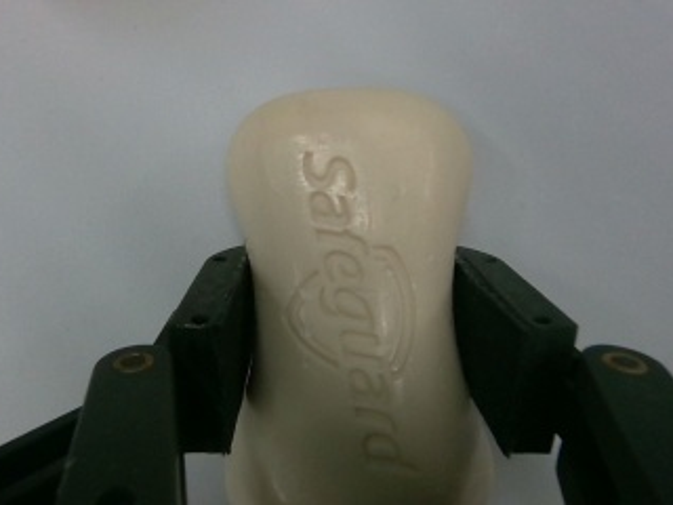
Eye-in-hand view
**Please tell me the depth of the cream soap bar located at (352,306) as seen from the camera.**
Around 7.8 cm

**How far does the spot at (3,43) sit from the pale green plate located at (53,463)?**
No pale green plate visible

